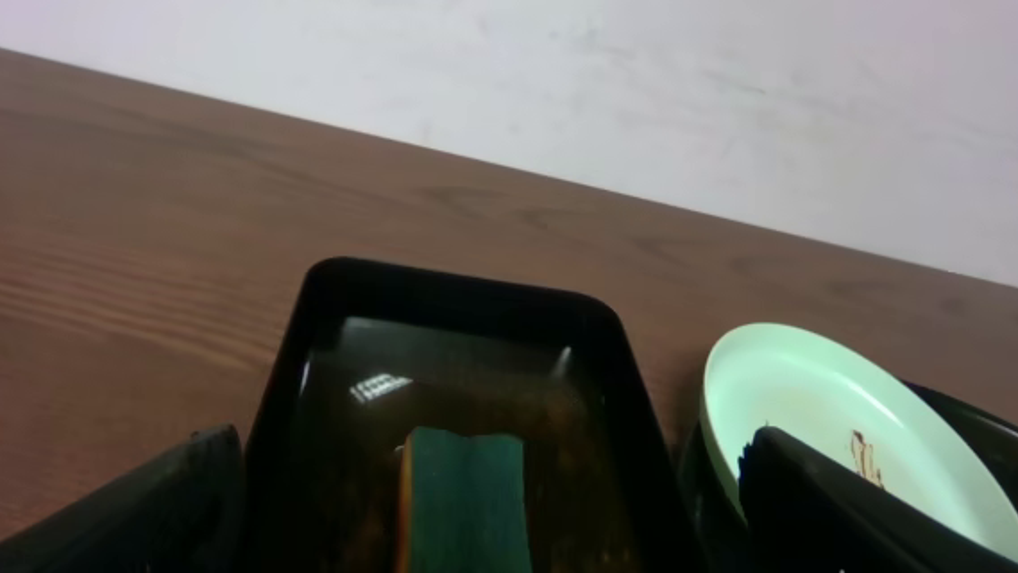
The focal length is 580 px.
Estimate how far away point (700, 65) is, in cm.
54.4
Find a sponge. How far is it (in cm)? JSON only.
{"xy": [464, 502], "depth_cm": 23.8}
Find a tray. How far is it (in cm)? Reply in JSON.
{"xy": [992, 421], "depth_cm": 39.0}
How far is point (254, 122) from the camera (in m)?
0.564
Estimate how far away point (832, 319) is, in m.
0.500
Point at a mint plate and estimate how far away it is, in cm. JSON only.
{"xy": [831, 421], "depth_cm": 35.0}
